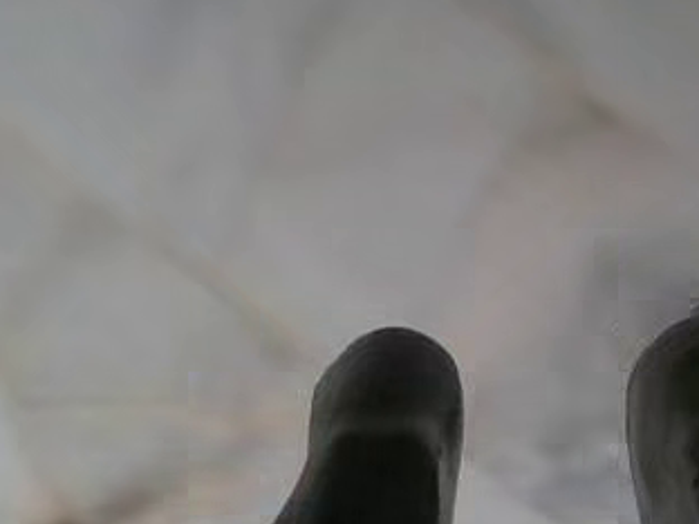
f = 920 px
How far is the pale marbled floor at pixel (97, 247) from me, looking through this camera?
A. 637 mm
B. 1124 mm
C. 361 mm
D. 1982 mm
A
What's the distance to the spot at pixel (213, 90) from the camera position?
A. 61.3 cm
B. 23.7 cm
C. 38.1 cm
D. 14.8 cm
A
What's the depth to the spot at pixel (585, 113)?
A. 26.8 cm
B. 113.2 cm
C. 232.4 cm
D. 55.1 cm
D
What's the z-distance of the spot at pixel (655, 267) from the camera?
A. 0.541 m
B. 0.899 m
A
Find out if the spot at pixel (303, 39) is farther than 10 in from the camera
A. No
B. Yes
B
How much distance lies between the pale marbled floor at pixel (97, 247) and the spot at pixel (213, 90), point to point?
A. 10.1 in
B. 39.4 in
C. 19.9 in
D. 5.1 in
D
